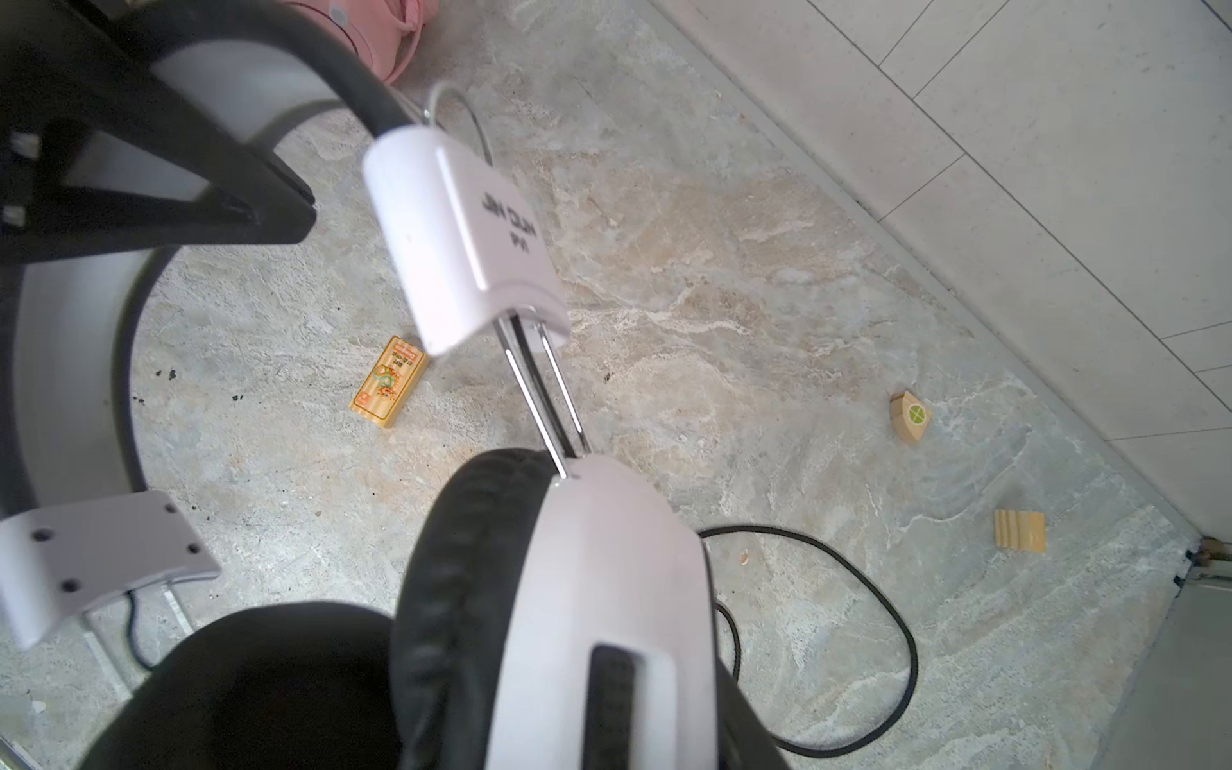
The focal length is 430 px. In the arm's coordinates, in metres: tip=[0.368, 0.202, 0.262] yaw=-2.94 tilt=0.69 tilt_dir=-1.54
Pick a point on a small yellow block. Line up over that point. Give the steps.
Small yellow block: pixel (400, 367)
Where the gripper would land: (588, 662)
Gap right in the picture ≈ -0.111 m
Gap up in the picture ≈ 0.131 m
Picture right, in the arm's axes = (cos(yaw), sin(yaw)) = (cos(-2.94), sin(-2.94)) = (-0.980, -0.200)
Picture up, in the arm's axes = (-sin(yaw), cos(yaw)) = (0.200, -0.980)
Move = gap right × picture right + gap up × picture up = -0.111 × (-0.980, -0.200) + 0.131 × (0.200, -0.980) = (0.135, -0.106) m
New position = tip + move = (0.368, 0.202) + (0.135, -0.106) = (0.503, 0.096) m
Length of the move = √(0.135² + (-0.106)²) = 0.172 m
Lined up to begin with (within 0.02 m)? 0.172 ≥ 0.02, so no
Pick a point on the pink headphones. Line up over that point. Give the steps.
Pink headphones: pixel (369, 25)
Where the gripper would land: (588, 662)
Gap right in the picture ≈ -0.130 m
Gap up in the picture ≈ 0.346 m
Picture right, in the arm's axes = (cos(yaw), sin(yaw)) = (cos(-2.94), sin(-2.94)) = (-0.980, -0.200)
Picture up, in the arm's axes = (-sin(yaw), cos(yaw)) = (0.200, -0.980)
Move = gap right × picture right + gap up × picture up = -0.130 × (-0.980, -0.200) + 0.346 × (0.200, -0.980) = (0.197, -0.313) m
New position = tip + move = (0.368, 0.202) + (0.197, -0.313) = (0.565, -0.111) m
Length of the move = √(0.197² + (-0.313)²) = 0.370 m
Lined up to begin with (within 0.02 m)? 0.370 ≥ 0.02, so no
